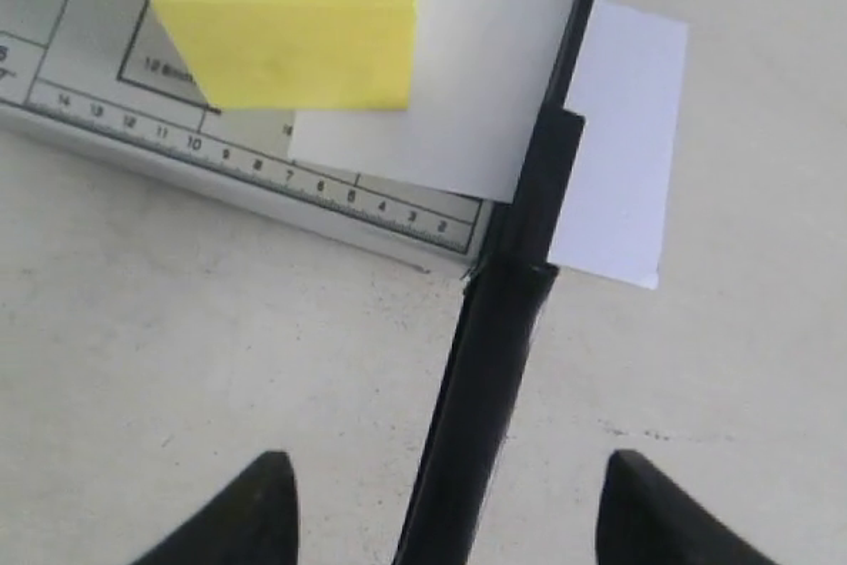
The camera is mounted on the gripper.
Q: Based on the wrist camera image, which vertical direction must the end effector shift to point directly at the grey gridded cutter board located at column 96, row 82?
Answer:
up
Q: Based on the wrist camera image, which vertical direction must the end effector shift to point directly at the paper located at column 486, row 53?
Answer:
up
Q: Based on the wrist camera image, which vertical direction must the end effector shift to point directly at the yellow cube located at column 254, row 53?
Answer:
up
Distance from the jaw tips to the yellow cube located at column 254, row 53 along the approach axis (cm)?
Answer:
9.7 centimeters
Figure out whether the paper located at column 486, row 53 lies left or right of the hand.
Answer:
right
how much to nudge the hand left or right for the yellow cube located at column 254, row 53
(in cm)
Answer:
left by 5.1 centimeters
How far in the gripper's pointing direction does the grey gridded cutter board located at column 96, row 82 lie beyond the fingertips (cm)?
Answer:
12.8 centimeters
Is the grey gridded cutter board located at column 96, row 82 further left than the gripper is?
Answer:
yes
